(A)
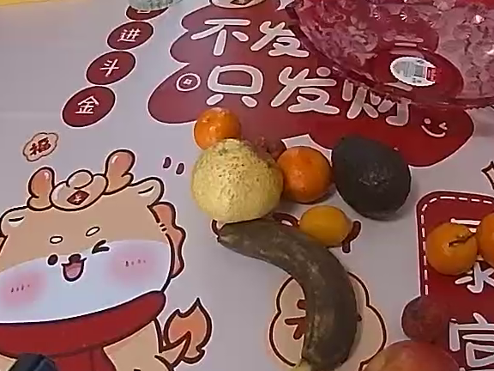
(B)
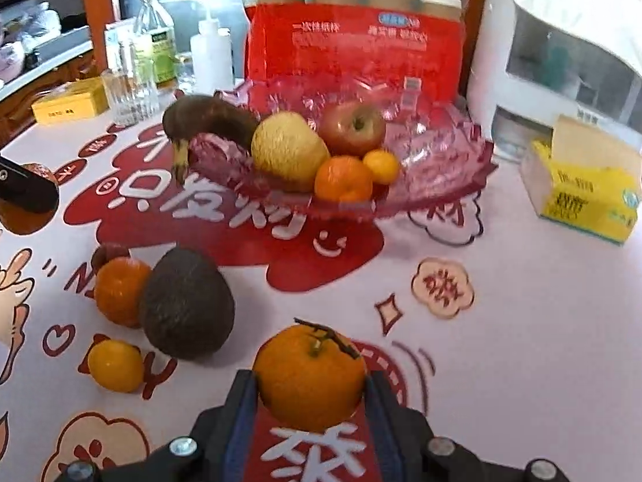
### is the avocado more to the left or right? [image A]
right

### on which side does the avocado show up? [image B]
left

